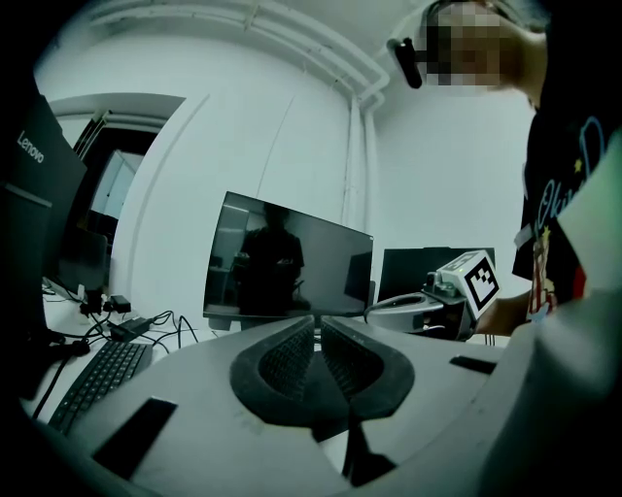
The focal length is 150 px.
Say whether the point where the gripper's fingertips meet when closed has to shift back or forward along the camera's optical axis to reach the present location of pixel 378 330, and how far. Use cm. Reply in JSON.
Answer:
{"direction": "back", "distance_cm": 2.9}

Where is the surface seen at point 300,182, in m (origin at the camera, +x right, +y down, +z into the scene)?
(-0.075, -0.358, 0.772)

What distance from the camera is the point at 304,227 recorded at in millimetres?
495

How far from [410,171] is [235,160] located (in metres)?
1.260

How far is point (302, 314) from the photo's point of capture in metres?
0.468

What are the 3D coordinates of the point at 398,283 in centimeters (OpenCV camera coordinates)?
(42.2, 18.4, 66.5)

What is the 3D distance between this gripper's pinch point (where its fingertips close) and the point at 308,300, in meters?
0.395

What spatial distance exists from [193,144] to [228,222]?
0.530m

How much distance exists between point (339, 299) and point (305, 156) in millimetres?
805

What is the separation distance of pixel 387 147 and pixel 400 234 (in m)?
0.944

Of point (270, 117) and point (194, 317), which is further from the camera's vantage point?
point (270, 117)

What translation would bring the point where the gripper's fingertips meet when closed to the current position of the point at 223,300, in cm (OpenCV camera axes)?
(-26.1, 9.4, 24.5)

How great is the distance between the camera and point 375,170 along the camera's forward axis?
1040mm

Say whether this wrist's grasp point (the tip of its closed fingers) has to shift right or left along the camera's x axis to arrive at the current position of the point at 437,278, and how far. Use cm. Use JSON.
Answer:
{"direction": "right", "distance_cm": 17.5}

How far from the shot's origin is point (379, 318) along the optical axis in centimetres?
16.6

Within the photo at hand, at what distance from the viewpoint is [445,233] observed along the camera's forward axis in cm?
76.1

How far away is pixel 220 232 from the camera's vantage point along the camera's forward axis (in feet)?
1.199

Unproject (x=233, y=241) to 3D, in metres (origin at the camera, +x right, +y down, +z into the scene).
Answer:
(-0.227, -0.017, 0.382)

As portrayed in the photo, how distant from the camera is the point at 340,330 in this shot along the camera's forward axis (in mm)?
92

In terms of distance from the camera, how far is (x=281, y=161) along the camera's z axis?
715 millimetres

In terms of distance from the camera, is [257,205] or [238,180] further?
[238,180]

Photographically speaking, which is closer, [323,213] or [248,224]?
[248,224]

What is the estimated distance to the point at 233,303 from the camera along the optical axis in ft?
1.211

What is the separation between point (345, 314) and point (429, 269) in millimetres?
444

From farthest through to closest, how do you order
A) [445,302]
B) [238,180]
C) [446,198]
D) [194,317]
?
[446,198] → [238,180] → [194,317] → [445,302]

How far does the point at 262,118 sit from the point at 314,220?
732 millimetres

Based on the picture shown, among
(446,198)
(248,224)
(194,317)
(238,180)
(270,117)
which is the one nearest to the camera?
(248,224)
